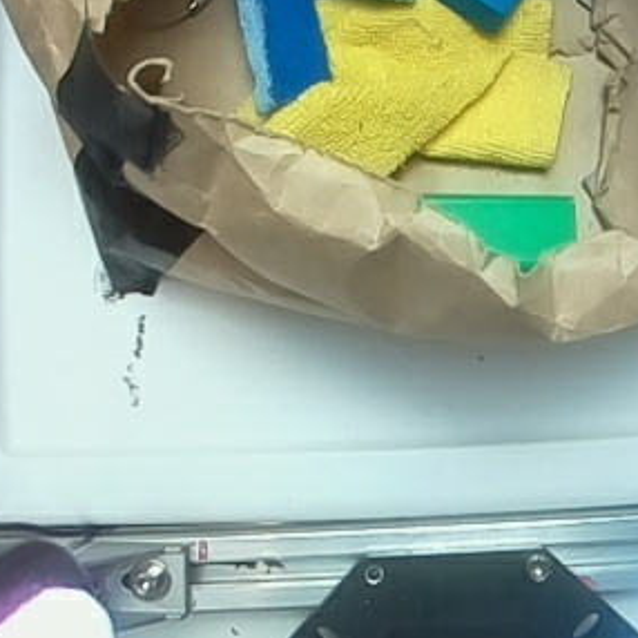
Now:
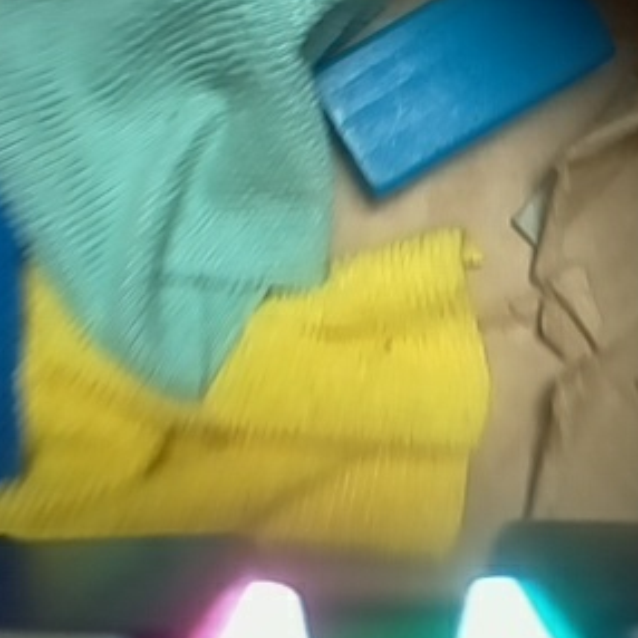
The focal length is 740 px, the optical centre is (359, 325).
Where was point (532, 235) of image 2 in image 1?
[588, 4]
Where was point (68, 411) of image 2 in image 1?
[353, 71]
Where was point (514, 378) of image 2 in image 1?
[587, 81]
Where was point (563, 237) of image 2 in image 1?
[606, 3]
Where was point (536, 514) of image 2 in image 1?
[605, 154]
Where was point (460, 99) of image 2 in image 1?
out of view
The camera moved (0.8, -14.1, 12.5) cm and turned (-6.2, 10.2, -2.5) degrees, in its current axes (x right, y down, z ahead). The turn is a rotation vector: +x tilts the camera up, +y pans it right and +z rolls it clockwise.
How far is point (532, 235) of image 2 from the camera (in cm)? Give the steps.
Match in image 1: (588, 4)
Lens distortion: too large to triangulate
Estimated depth ~ 17.0 cm
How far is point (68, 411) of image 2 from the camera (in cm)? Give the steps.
Match in image 1: (353, 71)
Lens distortion: small
With the camera's turn undone = (353, 71) rotated by (6.2, -10.2, 2.5) degrees = (230, -31)
Parallax in y = -31 - 411 = -442 px
Pixels from centre = -31 - 325 = -356 px
Depth = (focal length * move down - pixels from centre * move ahead) / parallax = (740 * (-14.1) - (-356) * 12.5) / (-442) = (-10434 - (-4450)) / (-442) = -5984 / (-442) = 13.5 cm
